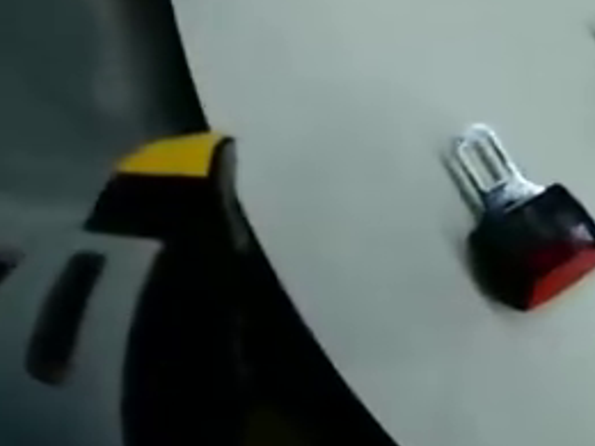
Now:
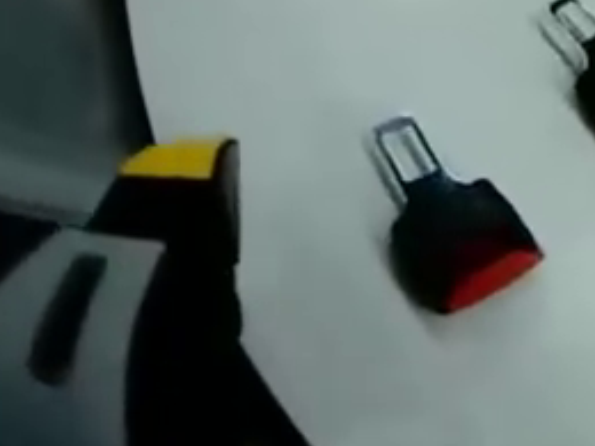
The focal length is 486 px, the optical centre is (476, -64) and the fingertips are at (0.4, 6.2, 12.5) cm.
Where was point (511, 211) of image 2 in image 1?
[583, 213]
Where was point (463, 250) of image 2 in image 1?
[540, 250]
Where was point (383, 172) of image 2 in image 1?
[459, 181]
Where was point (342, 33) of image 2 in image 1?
[405, 42]
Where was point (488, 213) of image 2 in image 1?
[562, 216]
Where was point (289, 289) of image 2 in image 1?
[366, 291]
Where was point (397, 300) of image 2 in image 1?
[476, 299]
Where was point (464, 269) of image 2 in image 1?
[542, 268]
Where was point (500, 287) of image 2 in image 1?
[573, 283]
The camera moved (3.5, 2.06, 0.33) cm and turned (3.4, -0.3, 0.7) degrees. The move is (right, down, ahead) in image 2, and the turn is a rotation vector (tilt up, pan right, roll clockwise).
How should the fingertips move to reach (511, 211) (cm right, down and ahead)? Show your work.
Match in image 1: (583, 213)
Lens distortion: too large to triangulate
Depth ~ 17.3 cm
Right of the camera ~ 1.4 cm
Down from the camera ~ 11.1 cm
Offset = (right, down, depth) - fingertips = (1.4, 11.1, 17.3) - (0.4, 6.2, 12.5) = (1.0, 4.9, 4.8) cm
Between the fingers? no
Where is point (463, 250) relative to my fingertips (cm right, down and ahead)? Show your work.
Match in image 1: (540, 250)
Lens distortion: too large to triangulate
Depth ~ 15.6 cm
Right of the camera ~ -0.5 cm
Down from the camera ~ 11.9 cm
Offset = (right, down, depth) - fingertips = (-0.5, 11.9, 15.6) - (0.4, 6.2, 12.5) = (-0.9, 5.7, 3.1) cm
Between the fingers? no
